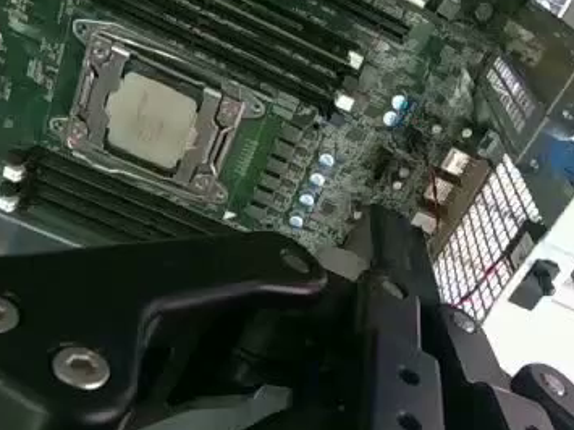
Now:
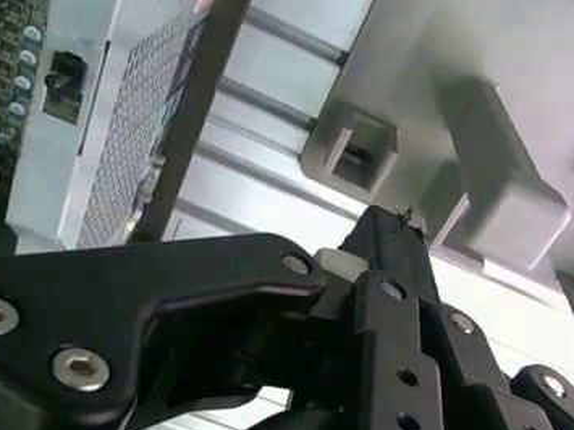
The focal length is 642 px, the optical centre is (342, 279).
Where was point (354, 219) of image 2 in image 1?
hidden
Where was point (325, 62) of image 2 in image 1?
hidden
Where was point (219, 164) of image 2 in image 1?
hidden
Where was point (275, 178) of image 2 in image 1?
hidden
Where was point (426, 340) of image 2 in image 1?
on the gripper
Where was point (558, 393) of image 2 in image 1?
on the gripper
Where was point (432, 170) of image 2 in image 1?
out of view
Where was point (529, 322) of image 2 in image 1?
out of view
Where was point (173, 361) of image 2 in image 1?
on the gripper
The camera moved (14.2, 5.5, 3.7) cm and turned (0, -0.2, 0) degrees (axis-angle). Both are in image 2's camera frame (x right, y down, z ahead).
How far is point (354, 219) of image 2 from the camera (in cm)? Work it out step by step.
Same point in image 1: hidden, so can't triangulate
Depth by eye ~ 38.4 cm
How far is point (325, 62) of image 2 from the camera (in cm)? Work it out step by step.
Same point in image 1: hidden, so can't triangulate
Depth by eye ~ 33.5 cm
